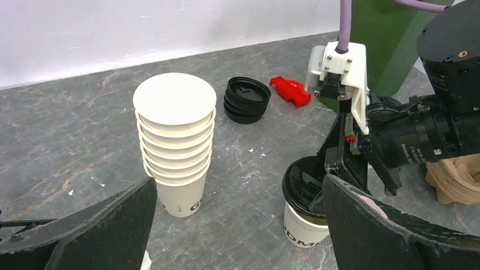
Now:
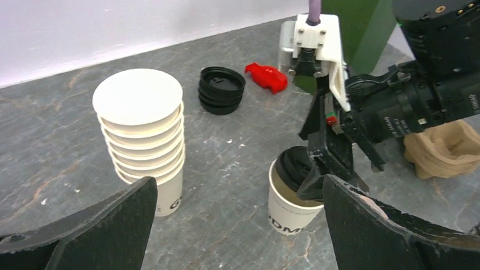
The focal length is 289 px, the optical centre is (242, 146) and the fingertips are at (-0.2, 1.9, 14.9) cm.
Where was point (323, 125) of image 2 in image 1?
[342, 141]
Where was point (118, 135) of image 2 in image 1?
[153, 132]
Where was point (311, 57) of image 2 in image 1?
[337, 81]
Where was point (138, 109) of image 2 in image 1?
[174, 110]
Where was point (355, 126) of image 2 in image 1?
[371, 149]
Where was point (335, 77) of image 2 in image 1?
[358, 101]
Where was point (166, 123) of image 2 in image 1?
[197, 126]
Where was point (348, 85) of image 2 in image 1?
[369, 111]
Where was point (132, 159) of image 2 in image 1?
[162, 158]
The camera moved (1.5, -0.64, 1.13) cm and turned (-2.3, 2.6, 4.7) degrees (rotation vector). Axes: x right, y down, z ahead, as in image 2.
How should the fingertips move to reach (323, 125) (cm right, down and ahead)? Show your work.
Same point in image 1: (342, 141)
Lens distortion: small
Without the rotation = (342, 141) rotated by (2.3, -2.6, -4.7) degrees = (327, 122)
Shift in x = 327 - 323 = 4 px, too small to triangulate
Estimated depth ≈ 23.1 cm
Right of the camera = (x - centre x) × depth / focal length = (323 - 242) × 23.1 / 289 = 6.5 cm
Down from the camera = (y - centre y) × depth / focal length = (125 - 146) × 23.1 / 289 = -1.7 cm
From the fingertips = (right, down, depth) - fingertips = (6.5, -1.7, 23.1) - (-0.2, 1.9, 14.9) = (6.7, -3.6, 8.2) cm
If I closed now, would that point be between the fingertips? no
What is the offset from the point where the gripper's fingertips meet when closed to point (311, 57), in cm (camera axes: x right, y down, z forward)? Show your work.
Same point in image 1: (337, 81)
Lens distortion: small
Without the rotation = (337, 81) rotated by (2.3, -2.6, -4.7) degrees = (318, 63)
Shift in x = 318 - 311 = 7 px, too small to triangulate
Estimated depth ≈ 20.7 cm
Right of the camera = (x - centre x) × depth / focal length = (311 - 242) × 20.7 / 289 = 4.9 cm
Down from the camera = (y - centre y) × depth / focal length = (57 - 146) × 20.7 / 289 = -6.4 cm
From the fingertips = (right, down, depth) - fingertips = (4.9, -6.4, 20.7) - (-0.2, 1.9, 14.9) = (5.1, -8.3, 5.8) cm
If I closed now, would that point be between the fingertips? no
